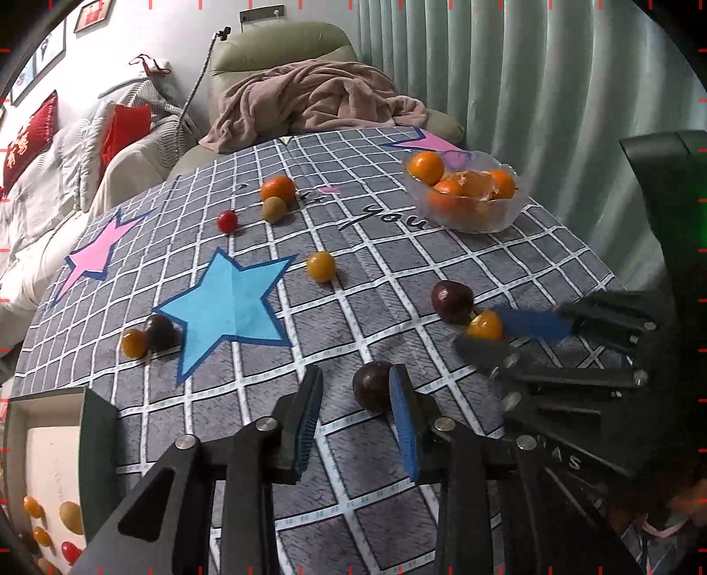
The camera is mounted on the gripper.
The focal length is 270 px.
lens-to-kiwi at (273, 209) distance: 9.8 in
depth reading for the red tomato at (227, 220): 9.6 in
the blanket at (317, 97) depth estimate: 26.6 in
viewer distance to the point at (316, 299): 7.5 in
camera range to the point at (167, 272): 8.8 in
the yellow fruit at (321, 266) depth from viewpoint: 7.6 in
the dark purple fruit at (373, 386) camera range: 5.0 in
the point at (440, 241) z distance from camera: 9.0 in
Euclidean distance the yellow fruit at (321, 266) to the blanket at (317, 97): 31.0 in
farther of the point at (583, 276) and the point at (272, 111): The point at (272, 111)
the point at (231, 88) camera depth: 23.8 in
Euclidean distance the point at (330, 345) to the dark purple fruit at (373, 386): 1.9 in
